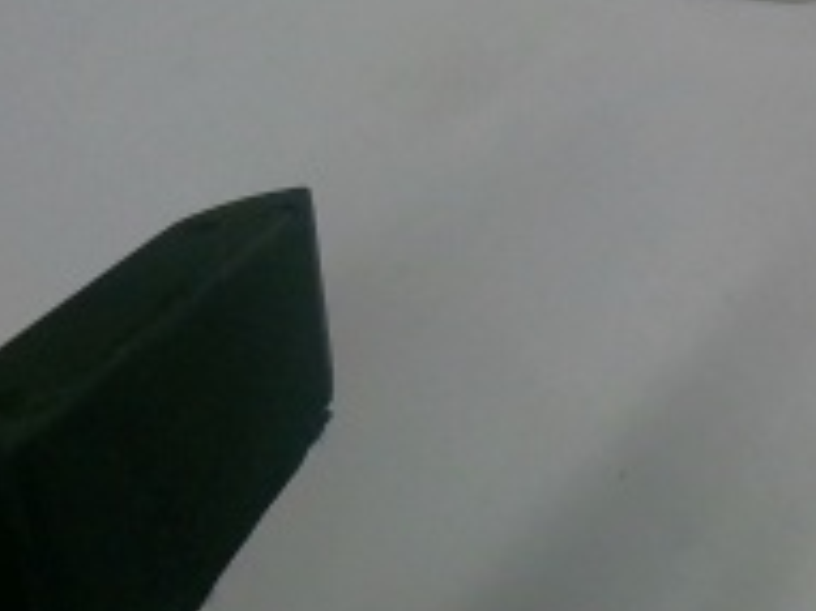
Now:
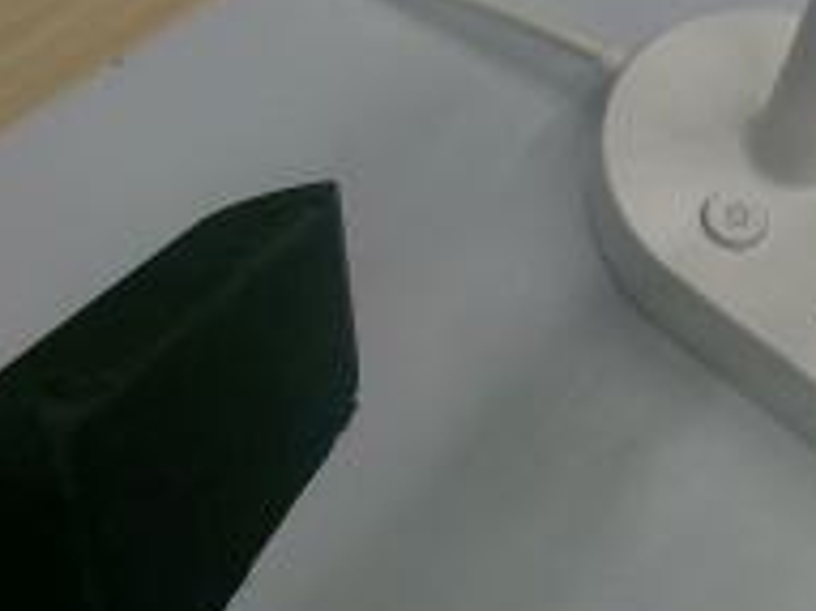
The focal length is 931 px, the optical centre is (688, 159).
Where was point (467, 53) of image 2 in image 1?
out of view
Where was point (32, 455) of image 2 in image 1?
on the gripper
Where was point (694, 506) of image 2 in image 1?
out of view
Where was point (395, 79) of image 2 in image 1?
out of view
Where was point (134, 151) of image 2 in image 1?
out of view
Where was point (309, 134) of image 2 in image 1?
out of view
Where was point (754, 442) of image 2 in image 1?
out of view
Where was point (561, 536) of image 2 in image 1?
out of view
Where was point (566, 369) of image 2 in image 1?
out of view
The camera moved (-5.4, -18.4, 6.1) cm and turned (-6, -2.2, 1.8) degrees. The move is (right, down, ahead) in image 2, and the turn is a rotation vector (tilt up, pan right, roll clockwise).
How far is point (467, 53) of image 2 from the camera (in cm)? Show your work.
Same point in image 1: out of view, so can't triangulate
Depth by eye ≈ 28.2 cm
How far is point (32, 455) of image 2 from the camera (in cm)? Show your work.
Same point in image 1: it moves with the camera, so can't triangulate
Depth by eye ≈ 5.5 cm
